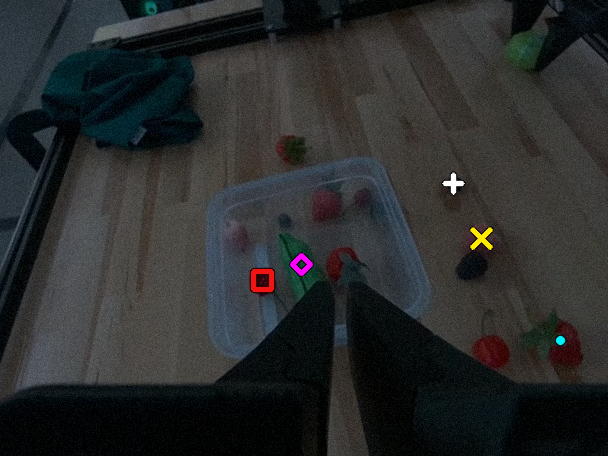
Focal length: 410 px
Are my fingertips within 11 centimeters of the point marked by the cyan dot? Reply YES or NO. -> NO
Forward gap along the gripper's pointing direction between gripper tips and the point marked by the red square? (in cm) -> 25.8
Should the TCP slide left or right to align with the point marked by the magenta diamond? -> left
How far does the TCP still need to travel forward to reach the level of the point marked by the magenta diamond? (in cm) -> 26.3
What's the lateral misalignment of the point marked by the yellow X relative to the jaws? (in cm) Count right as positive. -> 15.1
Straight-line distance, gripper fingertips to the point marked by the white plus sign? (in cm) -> 36.7
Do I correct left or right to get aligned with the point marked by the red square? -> left
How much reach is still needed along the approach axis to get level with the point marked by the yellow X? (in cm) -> 26.0
